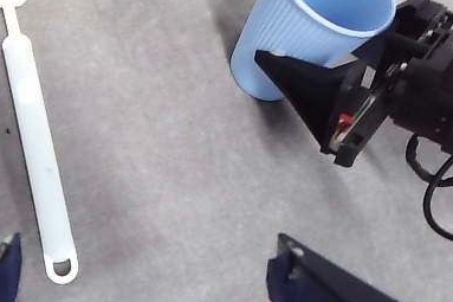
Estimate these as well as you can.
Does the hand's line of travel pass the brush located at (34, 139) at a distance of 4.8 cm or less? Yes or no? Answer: no
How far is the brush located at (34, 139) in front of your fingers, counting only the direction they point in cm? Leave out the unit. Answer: 21.8
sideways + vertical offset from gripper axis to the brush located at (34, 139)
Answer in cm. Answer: left by 7.4 and down by 4.6
